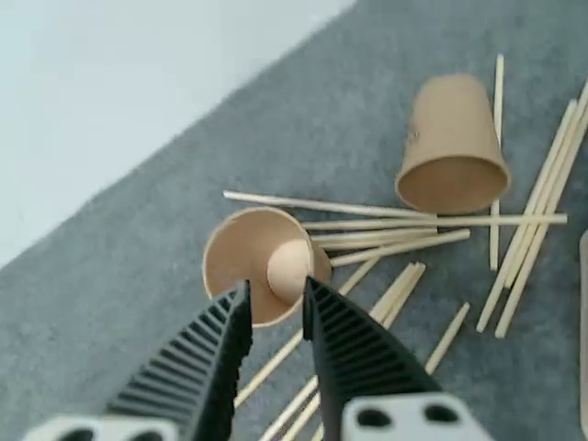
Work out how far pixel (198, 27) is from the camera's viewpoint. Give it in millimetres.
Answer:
377 millimetres.
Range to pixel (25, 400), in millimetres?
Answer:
326 millimetres.
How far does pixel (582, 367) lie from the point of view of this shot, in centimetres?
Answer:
24.9 centimetres.
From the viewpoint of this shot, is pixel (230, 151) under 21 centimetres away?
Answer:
No.
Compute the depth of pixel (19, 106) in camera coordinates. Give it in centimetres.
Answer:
33.4 centimetres.
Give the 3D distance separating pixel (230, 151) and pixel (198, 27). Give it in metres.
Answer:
0.122 metres.
